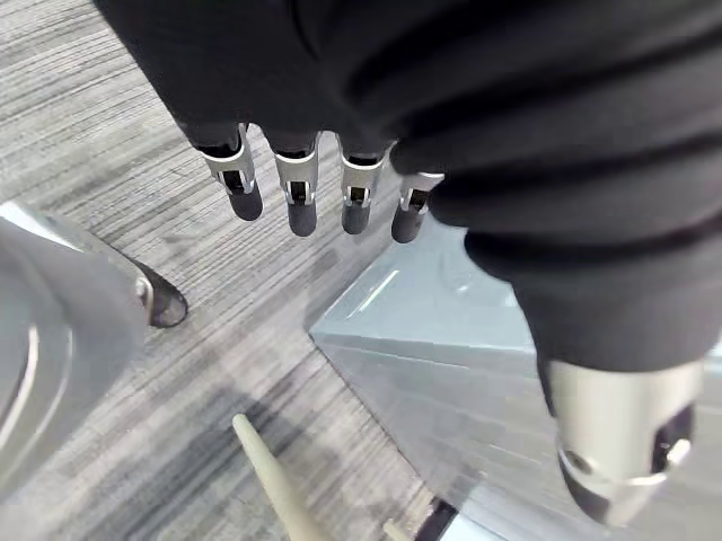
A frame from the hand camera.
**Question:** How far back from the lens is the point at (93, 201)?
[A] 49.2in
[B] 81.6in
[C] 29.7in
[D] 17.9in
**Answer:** [D] 17.9in

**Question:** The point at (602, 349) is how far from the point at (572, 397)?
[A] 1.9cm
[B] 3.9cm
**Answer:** [A] 1.9cm

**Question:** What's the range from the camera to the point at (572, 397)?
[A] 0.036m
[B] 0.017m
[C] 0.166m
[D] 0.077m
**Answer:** [D] 0.077m

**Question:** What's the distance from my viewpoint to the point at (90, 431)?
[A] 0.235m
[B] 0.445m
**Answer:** [B] 0.445m

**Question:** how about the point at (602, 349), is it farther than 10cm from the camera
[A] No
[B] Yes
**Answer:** [A] No

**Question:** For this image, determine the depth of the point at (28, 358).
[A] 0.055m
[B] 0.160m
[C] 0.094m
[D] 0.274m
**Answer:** [B] 0.160m

